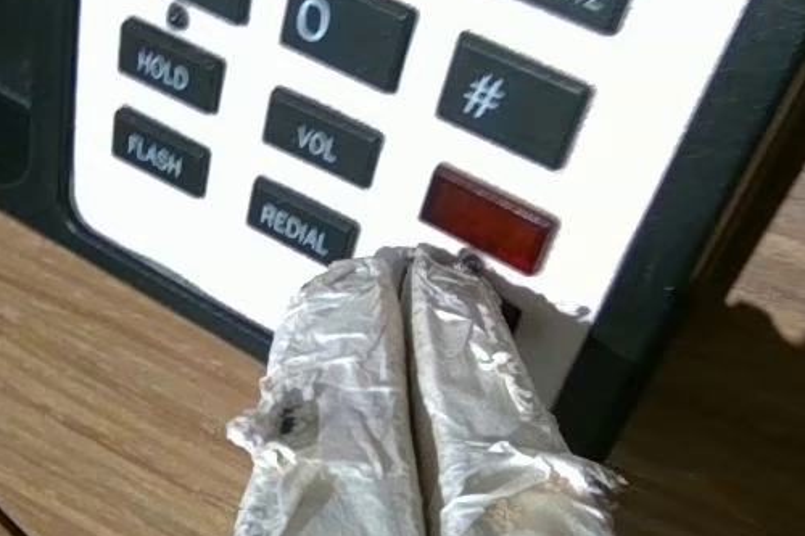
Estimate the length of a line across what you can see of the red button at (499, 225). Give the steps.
Physical span: about 1.4 cm
Edge pixels: (428, 190), (547, 249)
Apparent span = sqrt((547 - 428)^2 + (249 - 190)^2) = 133 px
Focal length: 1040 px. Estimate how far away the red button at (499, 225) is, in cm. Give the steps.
Distance from the camera = focal length * physical span / apparent span = 1040 * 1.4 / 133 = 10.9 cm
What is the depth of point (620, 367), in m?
0.112
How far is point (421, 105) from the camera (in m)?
0.109
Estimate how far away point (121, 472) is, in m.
0.205
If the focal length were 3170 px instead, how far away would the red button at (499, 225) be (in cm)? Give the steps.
Distance from the camera = focal length * physical span / apparent span = 3170 * 1.4 / 133 = 33.4 cm
